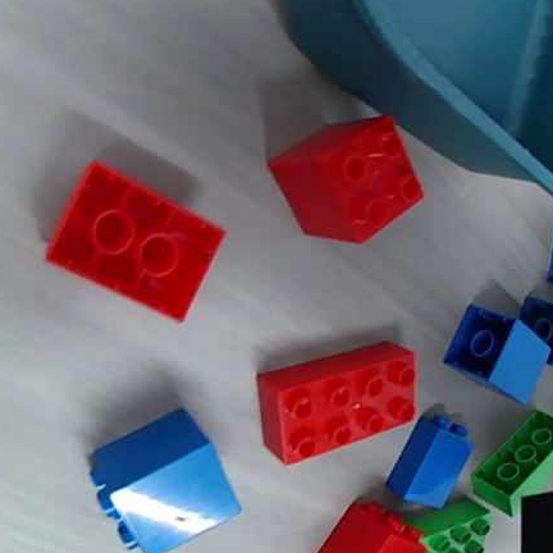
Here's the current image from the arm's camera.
the chunky blue plastic brick at [165, 492] depth value	169 millimeters
the chunky blue plastic brick at [165, 492] to the green brick at [531, 456] straight line	222 millimeters
the long red studded plastic brick at [321, 405]_width	35 millimeters
farther from viewpoint the long red studded plastic brick at [321, 405] vs the green brick at [531, 456]	the green brick
